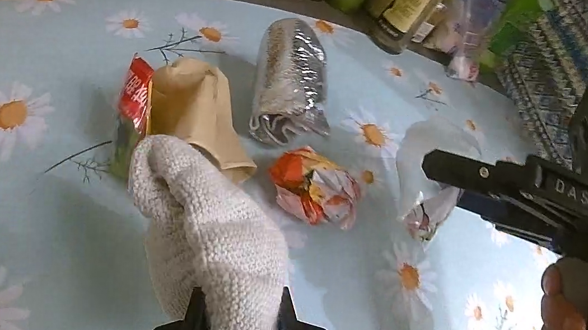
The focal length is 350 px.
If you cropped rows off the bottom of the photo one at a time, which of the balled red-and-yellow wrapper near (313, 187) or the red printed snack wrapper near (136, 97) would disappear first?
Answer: the balled red-and-yellow wrapper
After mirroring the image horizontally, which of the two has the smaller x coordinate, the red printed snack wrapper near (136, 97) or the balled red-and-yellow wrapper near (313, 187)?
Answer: the balled red-and-yellow wrapper
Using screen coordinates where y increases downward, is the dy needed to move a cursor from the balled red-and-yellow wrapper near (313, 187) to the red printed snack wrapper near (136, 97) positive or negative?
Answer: negative
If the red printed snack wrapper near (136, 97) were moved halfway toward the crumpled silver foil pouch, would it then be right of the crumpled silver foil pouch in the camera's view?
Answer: no
